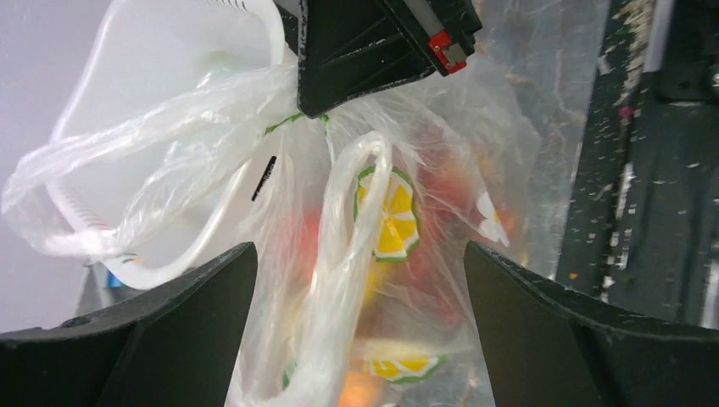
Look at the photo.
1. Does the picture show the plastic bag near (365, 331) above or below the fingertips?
Below.
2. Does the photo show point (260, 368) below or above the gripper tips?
Below.
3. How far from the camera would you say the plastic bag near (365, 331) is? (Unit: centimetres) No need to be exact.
25 cm.
